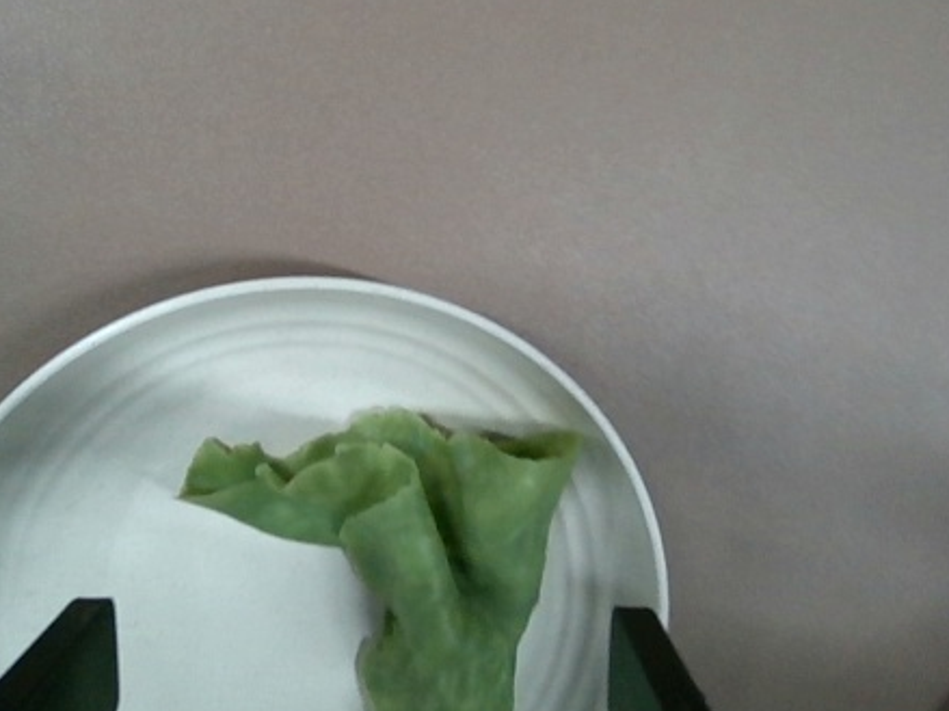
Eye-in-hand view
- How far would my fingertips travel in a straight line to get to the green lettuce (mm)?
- 59 mm
